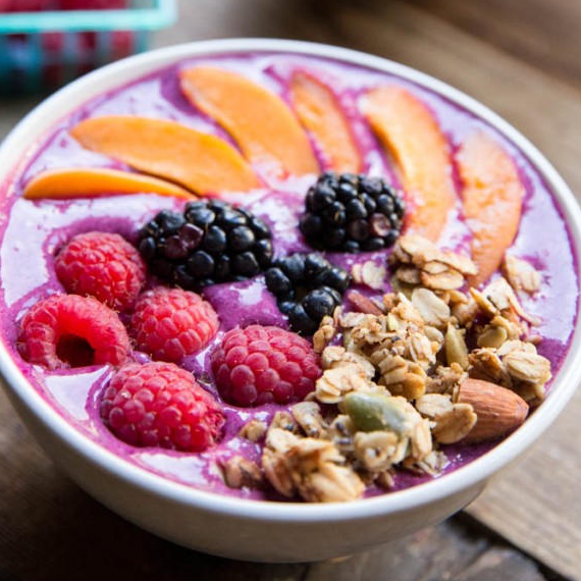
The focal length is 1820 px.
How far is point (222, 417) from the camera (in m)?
0.362
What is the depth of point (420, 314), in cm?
38.1
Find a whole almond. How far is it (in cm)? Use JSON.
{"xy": [491, 409], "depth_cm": 35.7}
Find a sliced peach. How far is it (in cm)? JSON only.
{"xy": [169, 152], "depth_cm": 41.8}
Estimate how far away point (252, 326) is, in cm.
37.6
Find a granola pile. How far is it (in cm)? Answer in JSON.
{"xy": [407, 378], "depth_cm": 36.3}
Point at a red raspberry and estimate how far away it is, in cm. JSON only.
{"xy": [161, 408], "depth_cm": 35.4}
